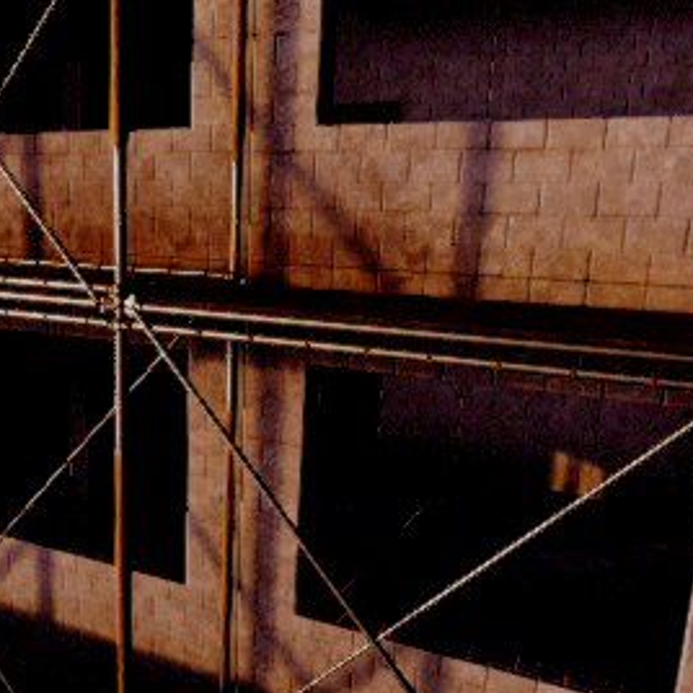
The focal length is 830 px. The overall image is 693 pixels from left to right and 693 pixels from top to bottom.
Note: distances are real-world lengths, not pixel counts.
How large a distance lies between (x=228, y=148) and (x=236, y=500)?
292 centimetres

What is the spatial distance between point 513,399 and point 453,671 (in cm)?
809

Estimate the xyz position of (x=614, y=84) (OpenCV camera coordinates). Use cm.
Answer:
(378, -377, 1316)

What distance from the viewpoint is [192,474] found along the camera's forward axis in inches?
282

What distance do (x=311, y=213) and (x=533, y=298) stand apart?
1.77 meters

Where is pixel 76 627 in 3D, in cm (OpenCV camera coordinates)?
(-276, 286, 791)

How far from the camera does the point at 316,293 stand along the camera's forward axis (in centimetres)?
590

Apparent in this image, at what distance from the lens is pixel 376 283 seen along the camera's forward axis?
250 inches

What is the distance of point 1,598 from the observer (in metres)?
8.24

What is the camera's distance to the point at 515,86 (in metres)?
13.6

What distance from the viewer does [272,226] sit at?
6.59 metres

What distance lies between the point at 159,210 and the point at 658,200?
12.3 ft

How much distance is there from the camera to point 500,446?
1439 centimetres

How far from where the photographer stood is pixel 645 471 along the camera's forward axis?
13641mm

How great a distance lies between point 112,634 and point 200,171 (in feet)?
14.8

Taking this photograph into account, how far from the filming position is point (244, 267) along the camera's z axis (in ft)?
22.0

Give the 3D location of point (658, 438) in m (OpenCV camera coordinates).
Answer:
(4.70, 1.49, 13.52)
